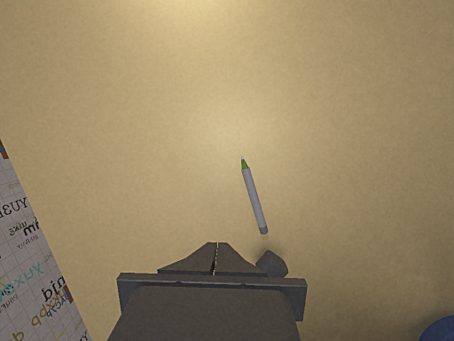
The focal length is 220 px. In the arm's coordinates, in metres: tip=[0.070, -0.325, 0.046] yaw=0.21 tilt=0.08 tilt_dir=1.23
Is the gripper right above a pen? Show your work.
Pen: at (254, 197)
Where the gripper would land: (219, 206)
Gap right in the picture ≈ 0.037 m
Gap up in the picture ≈ 0.014 m
Picture right, in the arm's axes = (cos(yaw), sin(yaw)) = (cos(0.21), sin(0.21)) = (0.978, 0.208)
Picture up, in the arm's axes = (-sin(yaw), cos(yaw)) = (-0.208, 0.978)
Move = gap right × picture right + gap up × picture up = 0.037 × (0.978, 0.208) + 0.014 × (-0.208, 0.978) = (0.033, 0.021) m
Target = tip + move = (0.070, -0.325) + (0.033, 0.021) = (0.103, -0.304) m
Length of the move = √(0.033² + 0.021²) = 0.039 m
Lined up (within 0.02 m)? 0.039 ≥ 0.02, so no
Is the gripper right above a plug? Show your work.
Plug: at (272, 265)
Where the gripper would land: (219, 206)
Gap right in the picture ≈ 0.058 m
Gap up in the picture ≈ -0.056 m
Picture right, in the arm's axes = (cos(yaw), sin(yaw)) = (cos(0.21), sin(0.21)) = (0.978, 0.208)
Picture up, in the arm's axes = (-sin(yaw), cos(yaw)) = (-0.208, 0.978)
Move = gap right × picture right + gap up × picture up = 0.058 × (0.978, 0.208) + (-0.056) × (-0.208, 0.978) = (0.068, -0.043) m
Target = tip + move = (0.070, -0.325) + (0.068, -0.043) = (0.138, -0.368) m
Length of the move = √(0.068² + (-0.043)²) = 0.080 m
Lined up (within 0.02 m)? 0.080 ≥ 0.02, so no
